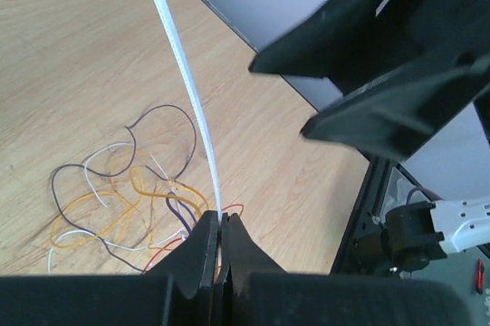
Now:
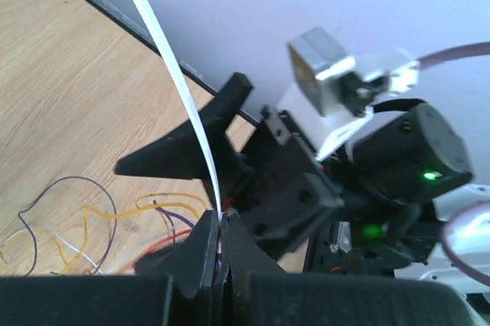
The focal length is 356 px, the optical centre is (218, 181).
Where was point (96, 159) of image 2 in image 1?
[183, 99]
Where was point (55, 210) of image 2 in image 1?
[150, 127]
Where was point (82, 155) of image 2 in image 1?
[173, 94]
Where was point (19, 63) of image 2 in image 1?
[134, 19]
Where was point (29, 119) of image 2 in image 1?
[137, 59]
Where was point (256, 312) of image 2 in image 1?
on the gripper
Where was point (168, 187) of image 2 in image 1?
[237, 134]
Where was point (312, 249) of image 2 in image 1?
[356, 216]
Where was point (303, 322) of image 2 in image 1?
on the gripper
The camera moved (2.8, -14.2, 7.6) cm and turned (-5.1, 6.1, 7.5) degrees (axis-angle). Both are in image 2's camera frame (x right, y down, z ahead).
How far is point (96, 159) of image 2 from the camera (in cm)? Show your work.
Match in image 1: (183, 99)
Lens distortion: small
With the camera's turn undone = (183, 99) rotated by (5.1, -6.1, -7.5) degrees = (130, 71)
Disparity in y = 71 - 159 = -88 px
Pixels from centre = 71 - 181 = -110 px
Depth = (focal length * move down - pixels from centre * move ahead) / disparity = (356 * (-14.2) - (-110) * 7.6) / (-88) = (-5055.2 - (-836)) / (-88) = -4219.2 / (-88) = 47.9 cm
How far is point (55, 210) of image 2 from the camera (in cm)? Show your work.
Match in image 1: (150, 127)
Lens distortion: small
With the camera's turn undone = (150, 127) rotated by (5.1, -6.1, -7.5) degrees = (99, 105)
Disparity in y = 105 - 210 = -105 px
Pixels from centre = 105 - 181 = -76 px
Depth = (focal length * move down - pixels from centre * move ahead) / disparity = (356 * (-14.2) - (-76) * 7.6) / (-105) = (-5055.2 - (-577.6)) / (-105) = -4477.6 / (-105) = 42.6 cm
